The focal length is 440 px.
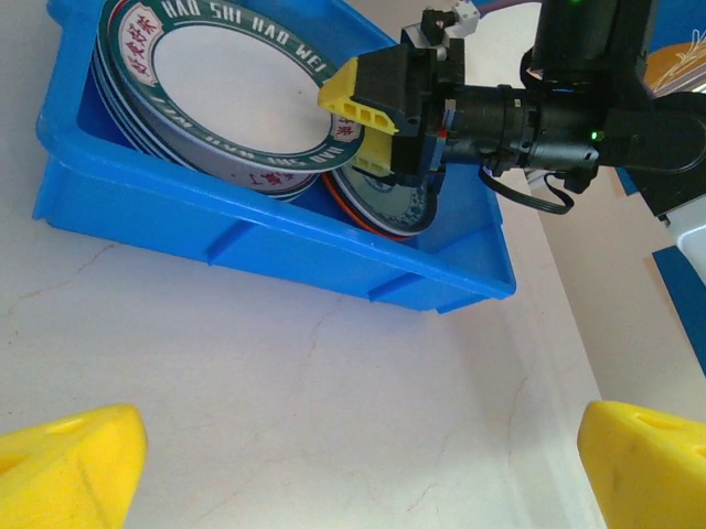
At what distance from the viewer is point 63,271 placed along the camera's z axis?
0.24m

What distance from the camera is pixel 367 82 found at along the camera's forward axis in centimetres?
28.2

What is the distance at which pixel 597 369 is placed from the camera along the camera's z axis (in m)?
0.75

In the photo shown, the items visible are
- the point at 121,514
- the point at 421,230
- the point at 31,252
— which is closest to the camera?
the point at 121,514

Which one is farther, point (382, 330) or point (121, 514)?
point (382, 330)

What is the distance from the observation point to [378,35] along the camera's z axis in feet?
1.30

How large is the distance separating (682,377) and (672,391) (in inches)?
1.07

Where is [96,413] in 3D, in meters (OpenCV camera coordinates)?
(-0.051, 0.030, 0.085)

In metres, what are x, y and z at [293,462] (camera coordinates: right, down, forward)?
(-0.040, 0.133, 0.289)

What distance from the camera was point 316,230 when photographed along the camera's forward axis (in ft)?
0.81

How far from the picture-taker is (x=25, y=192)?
0.24 metres

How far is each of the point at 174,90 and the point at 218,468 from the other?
23.8 centimetres

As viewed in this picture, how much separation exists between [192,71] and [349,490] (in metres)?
0.32

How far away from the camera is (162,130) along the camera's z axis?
10.27 inches

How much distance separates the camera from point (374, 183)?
0.42 metres

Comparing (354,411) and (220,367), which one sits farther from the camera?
(354,411)

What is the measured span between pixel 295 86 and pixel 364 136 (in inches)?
2.70

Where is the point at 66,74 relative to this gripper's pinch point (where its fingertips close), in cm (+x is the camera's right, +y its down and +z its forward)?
(-12.4, -11.6, 9.0)

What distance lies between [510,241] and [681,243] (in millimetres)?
394

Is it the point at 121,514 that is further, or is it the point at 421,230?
the point at 421,230

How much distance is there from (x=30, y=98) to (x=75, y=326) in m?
0.15

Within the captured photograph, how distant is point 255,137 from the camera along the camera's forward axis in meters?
0.29

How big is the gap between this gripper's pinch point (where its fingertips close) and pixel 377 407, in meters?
0.28

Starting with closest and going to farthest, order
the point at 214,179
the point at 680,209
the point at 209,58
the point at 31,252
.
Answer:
the point at 214,179 < the point at 31,252 < the point at 680,209 < the point at 209,58

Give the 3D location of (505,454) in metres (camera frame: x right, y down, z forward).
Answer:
(0.159, 0.199, 0.449)

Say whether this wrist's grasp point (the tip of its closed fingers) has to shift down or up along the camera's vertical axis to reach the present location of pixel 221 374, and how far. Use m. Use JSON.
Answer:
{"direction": "down", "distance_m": 0.036}

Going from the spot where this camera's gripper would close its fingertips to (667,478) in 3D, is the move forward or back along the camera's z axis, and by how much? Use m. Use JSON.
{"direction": "back", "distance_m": 0.025}
